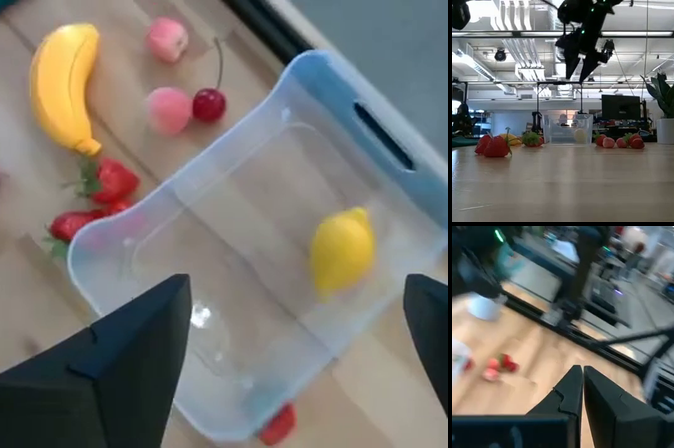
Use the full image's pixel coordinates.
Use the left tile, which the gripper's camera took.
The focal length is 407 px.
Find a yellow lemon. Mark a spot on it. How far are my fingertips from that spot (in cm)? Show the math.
Where the fingertips would meet: pixel (312, 293), depth ≈ 10.9 cm
Yellow lemon: pixel (343, 249), depth ≈ 26.3 cm
Forward = object depth - fingertip depth = 26.3 - 10.9 = 15.4 cm
Right of the fingertips ≈ 3.5 cm
Down from the fingertips ≈ -0.2 cm
Total distance = √(forward² + right² + down²) = √(15.4² + 3.5² + (-0.2)²) = 15.8 cm
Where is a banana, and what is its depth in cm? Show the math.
Pixel: (64, 84)
Opposite edges: (64, 25), (65, 147)
Span in the image = √((65 - 64)² + (147 - 25)²) = 122 px
True span ≈ 8.6 cm
Distance = focal length · true span / span in the image = 407 · 8.6 / 122 = 28.7 cm
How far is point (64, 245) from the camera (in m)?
0.263
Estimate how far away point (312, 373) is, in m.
0.214
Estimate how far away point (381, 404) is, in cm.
29.1
